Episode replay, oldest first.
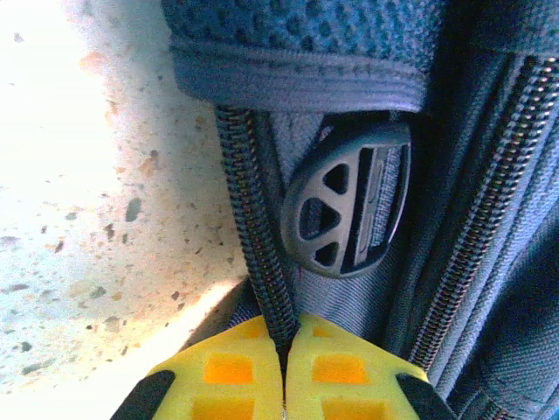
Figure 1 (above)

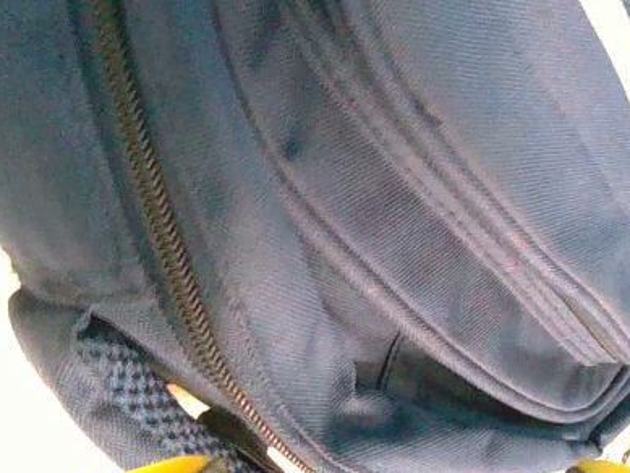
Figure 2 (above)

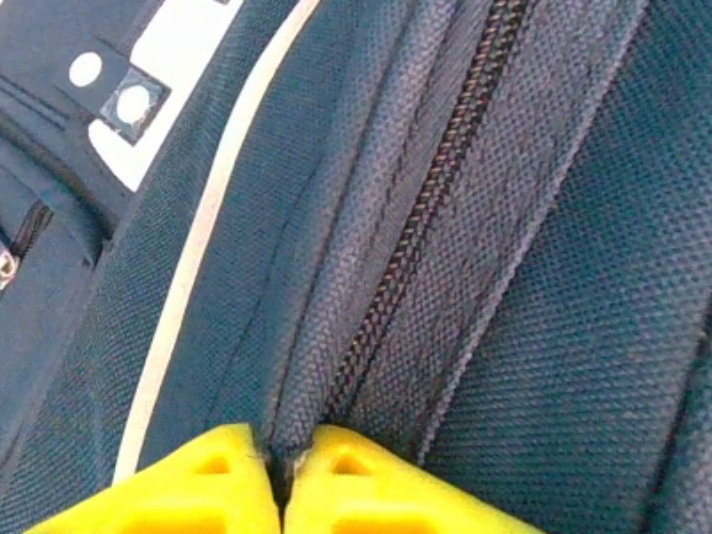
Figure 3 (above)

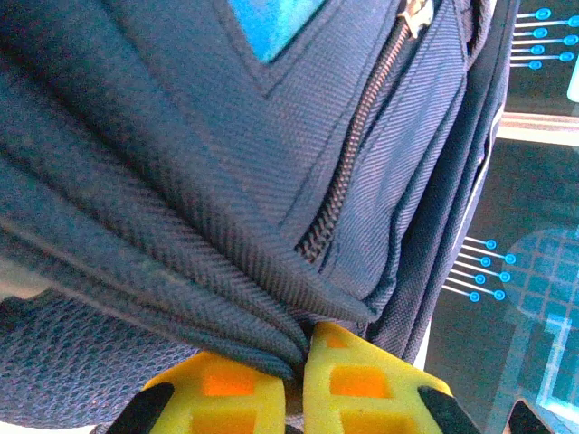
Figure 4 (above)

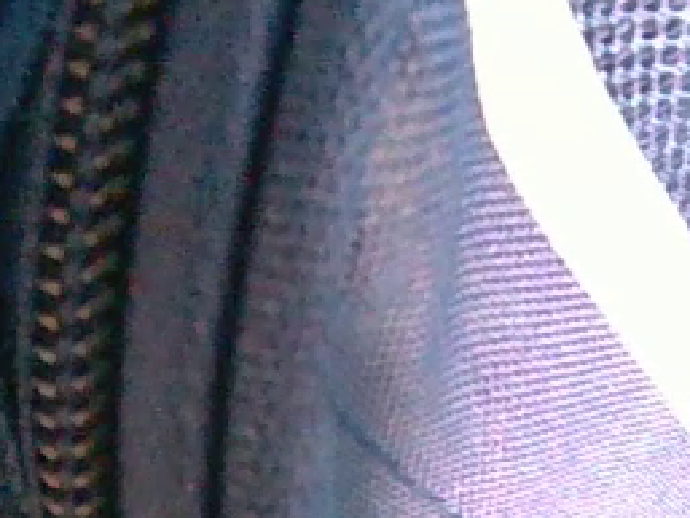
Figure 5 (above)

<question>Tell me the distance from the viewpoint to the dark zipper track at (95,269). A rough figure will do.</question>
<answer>Around 6 centimetres</answer>
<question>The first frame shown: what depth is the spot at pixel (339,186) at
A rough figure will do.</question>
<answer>Around 7 centimetres</answer>
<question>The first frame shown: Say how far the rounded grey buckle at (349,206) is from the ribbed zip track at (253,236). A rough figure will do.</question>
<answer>Around 2 centimetres</answer>
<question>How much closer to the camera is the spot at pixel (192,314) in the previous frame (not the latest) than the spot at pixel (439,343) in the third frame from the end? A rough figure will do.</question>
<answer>3 centimetres</answer>
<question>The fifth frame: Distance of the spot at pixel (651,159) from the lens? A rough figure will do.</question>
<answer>Around 8 centimetres</answer>
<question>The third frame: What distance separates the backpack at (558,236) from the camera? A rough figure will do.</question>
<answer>Around 9 centimetres</answer>
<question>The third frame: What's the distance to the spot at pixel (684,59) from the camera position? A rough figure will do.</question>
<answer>Around 9 centimetres</answer>
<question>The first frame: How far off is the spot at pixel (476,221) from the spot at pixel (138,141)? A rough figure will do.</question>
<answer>Around 8 centimetres</answer>
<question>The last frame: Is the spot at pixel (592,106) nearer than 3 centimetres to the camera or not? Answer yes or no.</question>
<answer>No</answer>
